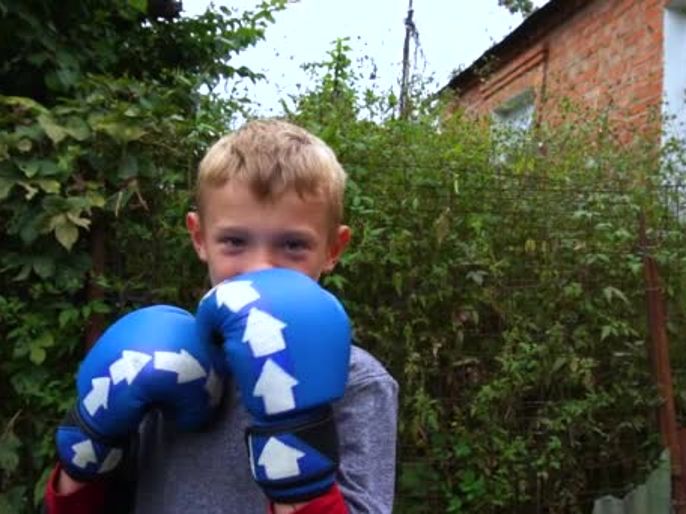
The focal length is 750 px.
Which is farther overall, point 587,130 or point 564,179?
point 587,130

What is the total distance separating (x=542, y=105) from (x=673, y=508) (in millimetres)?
2379

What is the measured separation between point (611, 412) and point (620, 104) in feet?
10.6

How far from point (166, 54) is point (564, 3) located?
146 inches

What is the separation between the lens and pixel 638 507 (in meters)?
2.78

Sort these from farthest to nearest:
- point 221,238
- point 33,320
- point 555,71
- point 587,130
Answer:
point 555,71 > point 587,130 > point 33,320 > point 221,238

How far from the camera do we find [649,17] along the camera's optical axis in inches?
208

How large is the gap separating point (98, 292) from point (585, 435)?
1.88 meters

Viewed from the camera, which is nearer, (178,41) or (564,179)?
(564,179)

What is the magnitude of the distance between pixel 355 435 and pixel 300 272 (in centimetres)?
24

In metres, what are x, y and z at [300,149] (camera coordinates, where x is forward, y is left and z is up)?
(1.11, 0.06, 0.16)

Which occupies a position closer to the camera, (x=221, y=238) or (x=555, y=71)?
(x=221, y=238)

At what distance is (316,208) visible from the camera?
1087 mm

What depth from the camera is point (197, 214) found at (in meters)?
1.21

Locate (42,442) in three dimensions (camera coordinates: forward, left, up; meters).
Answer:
(2.30, 0.92, -0.57)

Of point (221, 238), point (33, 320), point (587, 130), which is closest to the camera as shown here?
point (221, 238)

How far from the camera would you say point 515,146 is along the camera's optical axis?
11.6 ft

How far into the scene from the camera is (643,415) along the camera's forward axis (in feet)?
9.69

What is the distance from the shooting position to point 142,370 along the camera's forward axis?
1010 mm

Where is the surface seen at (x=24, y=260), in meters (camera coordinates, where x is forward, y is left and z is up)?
(2.28, 0.97, -0.01)

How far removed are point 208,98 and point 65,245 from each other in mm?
991

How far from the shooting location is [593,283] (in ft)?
9.65

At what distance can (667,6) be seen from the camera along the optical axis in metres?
5.14
